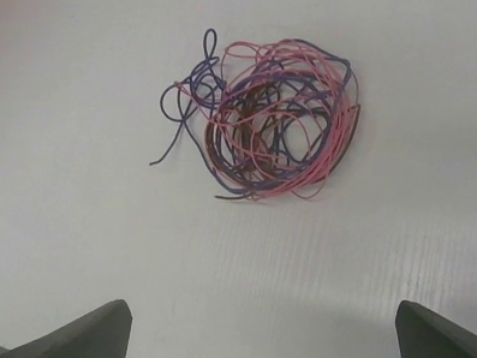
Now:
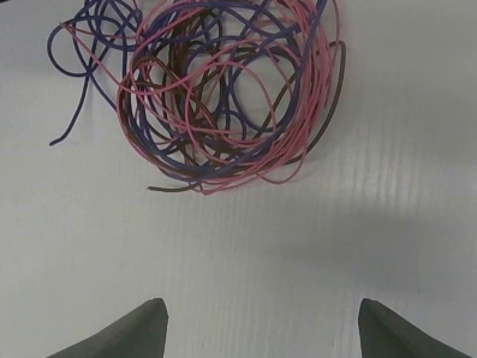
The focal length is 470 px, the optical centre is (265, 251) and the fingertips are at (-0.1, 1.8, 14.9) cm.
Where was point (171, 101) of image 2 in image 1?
[240, 139]
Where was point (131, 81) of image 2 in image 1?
[216, 119]
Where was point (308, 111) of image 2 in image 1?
[330, 147]
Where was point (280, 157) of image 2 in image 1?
[309, 177]
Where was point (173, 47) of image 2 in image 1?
[245, 105]
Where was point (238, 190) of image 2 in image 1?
[278, 202]
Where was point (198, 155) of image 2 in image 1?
[253, 175]
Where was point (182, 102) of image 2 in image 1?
[246, 139]
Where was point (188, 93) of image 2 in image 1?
[252, 133]
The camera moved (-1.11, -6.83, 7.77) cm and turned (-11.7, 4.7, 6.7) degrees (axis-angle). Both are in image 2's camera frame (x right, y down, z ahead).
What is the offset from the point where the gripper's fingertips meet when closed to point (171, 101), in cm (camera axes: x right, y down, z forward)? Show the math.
In image 1: (240, 139)
Lens distortion: small
Corrected for the turn = (240, 139) rotated by (11.7, -4.7, -6.7) degrees = (178, 36)
Parallax in y = 36 − 101 = -65 px
Pixels from centre = 36 − 251 = -215 px
Depth = (focal length × move down − pixels from centre × move ahead) ÷ parallax = (470 × (-6.83) − (-215) × 7.77) ÷ (-65) = (-3210.1 − (-1670.55)) ÷ (-65) = -1539.55 ÷ (-65) = 23.7 cm
Right of the camera = (x − centre x) × depth ÷ focal length = (171 − 265) × 23.7 ÷ 470 = -4.7 cm
Down from the camera = (y − centre y) × depth ÷ focal length = (101 − 251) × 23.7 ÷ 470 = -7.6 cm
From the fingertips = (right, down, depth) − fingertips = (-4.7, -7.6, 23.7) − (-0.1, 1.8, 14.9) = (-4.6, -9.4, 8.8) cm
Between the fingers? no
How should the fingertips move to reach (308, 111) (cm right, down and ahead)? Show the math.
In image 1: (330, 147)
Lens distortion: small
Corrected for the turn = (330, 147) rotated by (11.7, -4.7, -6.7) degrees = (275, 36)
Parallax in y = 36 − 111 = -75 px
Pixels from centre = 36 − 251 = -215 px
Depth = (focal length × move down − pixels from centre × move ahead) ÷ parallax = (470 × (-6.83) − (-215) × 7.77) ÷ (-75) = (-3210.1 − (-1670.55)) ÷ (-75) = -1539.55 ÷ (-75) = 20.5 cm
Right of the camera = (x − centre x) × depth ÷ focal length = (308 − 265) × 20.5 ÷ 470 = 1.9 cm
Down from the camera = (y − centre y) × depth ÷ focal length = (111 − 251) × 20.5 ÷ 470 = -6.1 cm
From the fingertips = (right, down, depth) − fingertips = (1.9, -6.1, 20.5) − (-0.1, 1.8, 14.9) = (2.0, -7.9, 5.6) cm
Between the fingers? no
